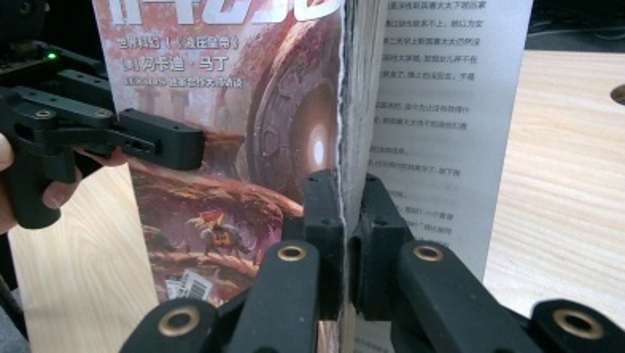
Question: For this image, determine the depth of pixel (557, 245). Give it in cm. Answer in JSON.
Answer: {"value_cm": 23.5}

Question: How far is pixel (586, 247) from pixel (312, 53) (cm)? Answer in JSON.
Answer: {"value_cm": 22.2}

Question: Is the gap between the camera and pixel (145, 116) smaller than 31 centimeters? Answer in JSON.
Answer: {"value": true}

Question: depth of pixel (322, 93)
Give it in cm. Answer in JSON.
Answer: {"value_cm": 14.2}

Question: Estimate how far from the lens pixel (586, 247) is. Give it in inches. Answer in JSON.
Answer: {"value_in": 9.0}

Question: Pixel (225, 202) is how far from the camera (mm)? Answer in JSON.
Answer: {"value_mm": 183}

